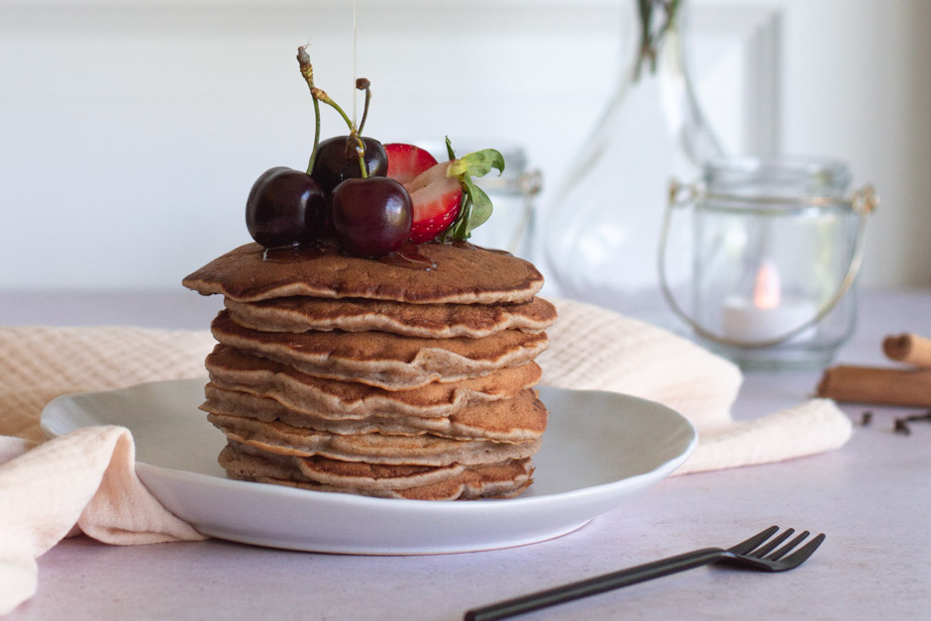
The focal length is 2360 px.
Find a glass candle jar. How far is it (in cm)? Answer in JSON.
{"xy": [771, 258], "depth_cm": 102.7}
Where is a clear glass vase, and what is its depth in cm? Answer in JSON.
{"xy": [634, 150], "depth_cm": 109.8}
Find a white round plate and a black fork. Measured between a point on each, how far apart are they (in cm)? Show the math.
White round plate: pixel (368, 525), depth ≈ 68.4 cm
Black fork: pixel (740, 556), depth ≈ 70.0 cm
Difference across the image ≈ 11.1 cm
Depth difference = 70.0 - 68.4 = 1.6 cm
Total distance = sqrt(difference across the image^2 + depth difference^2) = sqrt(11.1^2 + 1.6^2) = 11.2 cm
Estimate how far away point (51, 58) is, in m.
1.25
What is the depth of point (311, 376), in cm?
69.5
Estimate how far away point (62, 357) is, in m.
0.86
